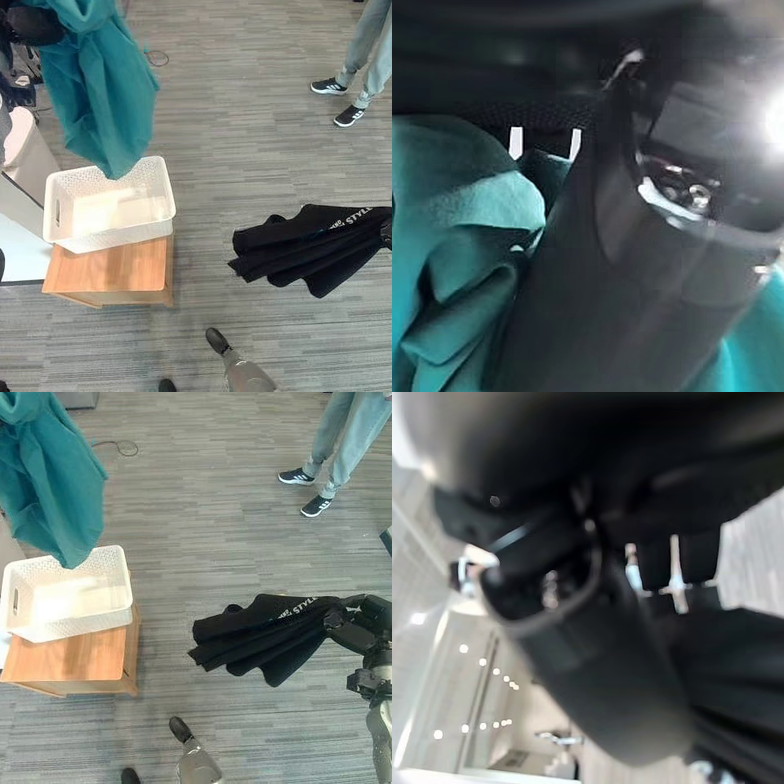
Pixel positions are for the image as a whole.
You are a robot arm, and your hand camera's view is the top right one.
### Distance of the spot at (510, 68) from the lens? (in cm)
Around 6.5 cm.

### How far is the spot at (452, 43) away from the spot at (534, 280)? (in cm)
Around 4.4 cm.

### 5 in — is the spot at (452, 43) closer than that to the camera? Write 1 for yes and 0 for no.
1

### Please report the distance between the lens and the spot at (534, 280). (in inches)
Around 3.0 in.

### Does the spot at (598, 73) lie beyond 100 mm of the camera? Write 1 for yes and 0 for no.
0

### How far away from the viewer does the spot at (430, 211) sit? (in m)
Around 0.070 m.

